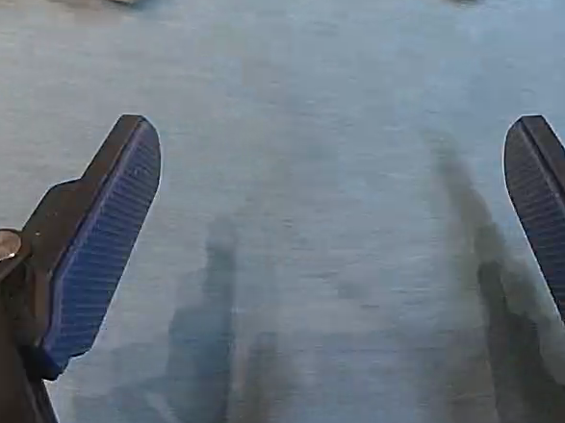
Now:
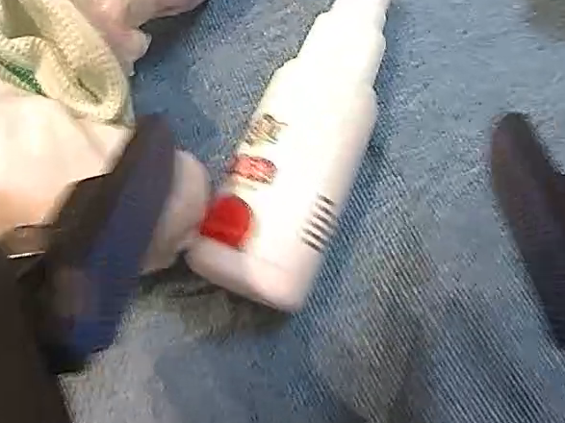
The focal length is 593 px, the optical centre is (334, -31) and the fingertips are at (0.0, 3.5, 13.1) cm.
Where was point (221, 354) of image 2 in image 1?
[78, 30]
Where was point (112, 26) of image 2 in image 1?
out of view
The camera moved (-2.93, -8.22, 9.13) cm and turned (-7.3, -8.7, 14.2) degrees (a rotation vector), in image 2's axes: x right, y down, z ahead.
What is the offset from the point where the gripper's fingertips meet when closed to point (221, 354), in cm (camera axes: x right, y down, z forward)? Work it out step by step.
In image 1: (78, 30)
Lens distortion: too large to triangulate
Depth by eye ≈ 12.4 cm
Right of the camera ≈ -2.8 cm
Down from the camera ≈ 9.7 cm
From the fingertips = (right, down, depth) - fingertips = (-2.8, 9.7, 12.4) - (0.0, 3.5, 13.1) = (-2.8, 6.2, -0.7) cm
Is that point where the fingertips would close? no
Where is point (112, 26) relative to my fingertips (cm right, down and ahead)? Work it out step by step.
In image 1: out of view, so can't triangulate
Depth by eye ≈ 14.6 cm
Right of the camera ≈ -5.8 cm
Down from the camera ≈ 1.5 cm
From the fingertips = (right, down, depth) - fingertips = (-5.8, 1.5, 14.6) - (0.0, 3.5, 13.1) = (-5.8, -2.0, 1.5) cm
Is that point where the fingertips would close? no
